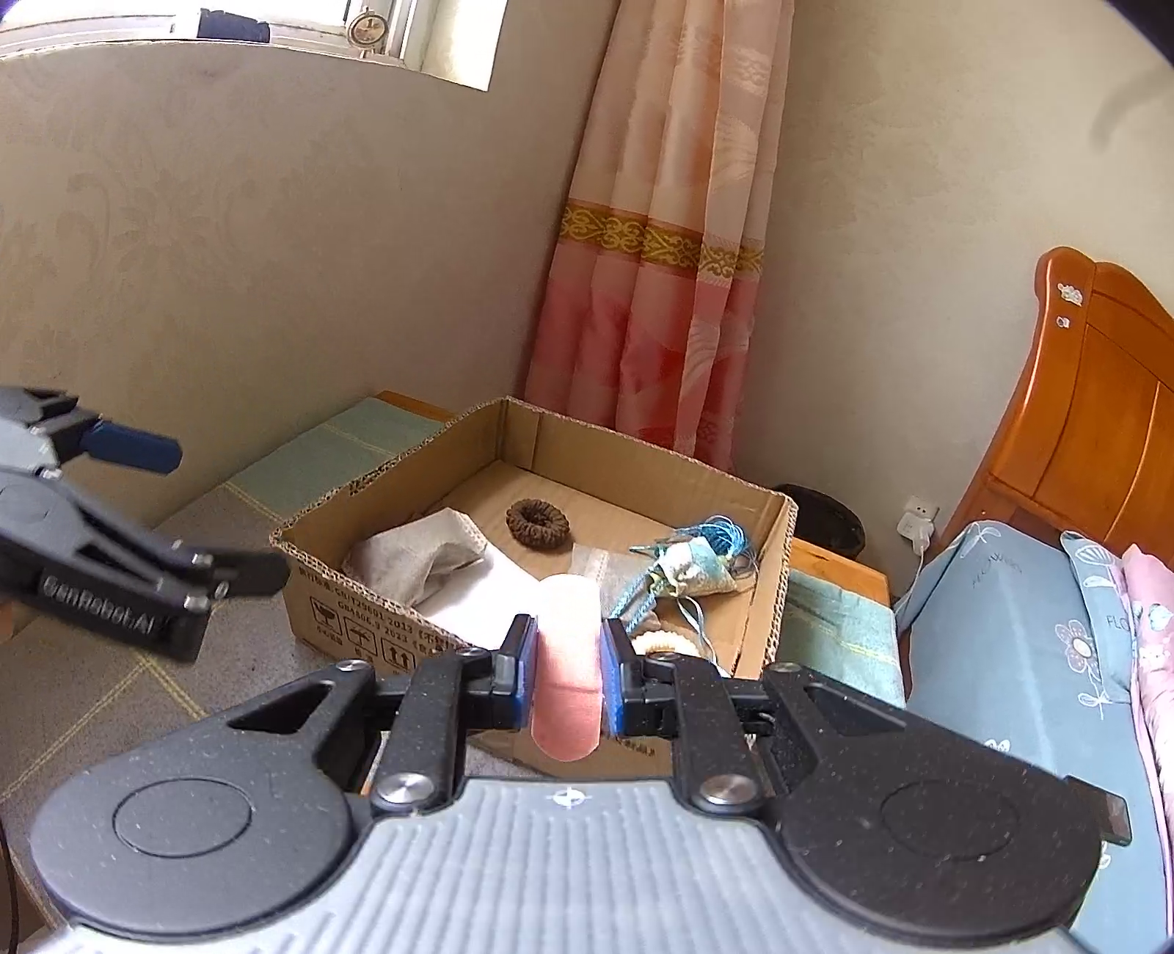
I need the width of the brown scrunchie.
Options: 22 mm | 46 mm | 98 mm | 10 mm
46 mm
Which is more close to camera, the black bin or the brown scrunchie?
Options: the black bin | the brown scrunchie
the brown scrunchie
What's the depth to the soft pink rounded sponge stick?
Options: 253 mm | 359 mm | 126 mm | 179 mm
126 mm
